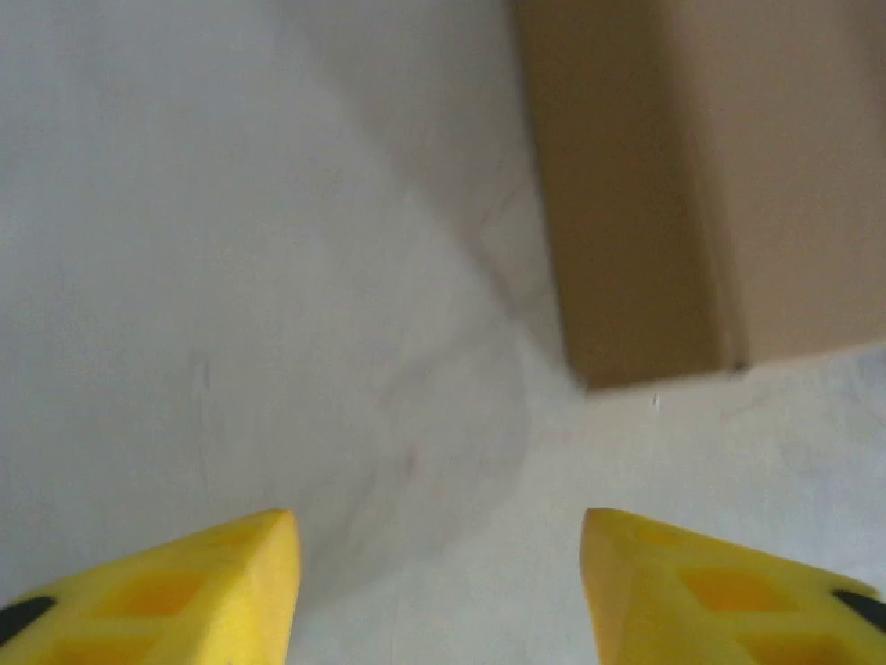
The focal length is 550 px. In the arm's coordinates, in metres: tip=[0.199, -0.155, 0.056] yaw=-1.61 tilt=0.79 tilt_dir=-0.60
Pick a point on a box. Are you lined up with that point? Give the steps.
Box: at (706, 180)
Spot straight below the gripper: (357, 512)
Error right in the picture ≈ 0.058 m
Error up in the picture ≈ 0.072 m
Picture right, in the arm's axes = (cos(yaw), sin(yaw)) = (cos(-1.61), sin(-1.61)) = (-0.039, -0.999)
Picture up, in the arm's axes = (-sin(yaw), cos(yaw)) = (0.999, -0.039)
Move = error right × picture right + error up × picture up = 0.058 × (-0.039, -0.999) + 0.072 × (0.999, -0.039) = (0.070, -0.061) m
New position = tip + move = (0.199, -0.155) + (0.070, -0.061) = (0.269, -0.216) m
Length of the move = √(0.070² + (-0.061)²) = 0.093 m
Lined up (within 0.02 m)? 0.093 ≥ 0.02, so no
